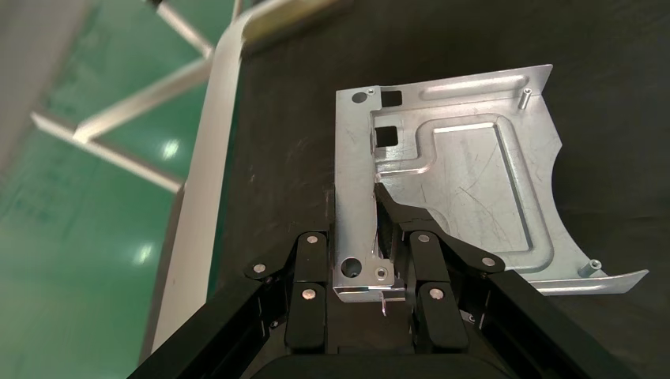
Roughly how far is pixel <510, 227> from the plate @ <467, 181> in the actual scene? Use cm. 3.2 centimeters
Give me the direct distance from pixel <478, 138> to pixel <443, 260>. Use cm. 11.2 centimeters
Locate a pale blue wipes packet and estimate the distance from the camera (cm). no pale blue wipes packet in this image
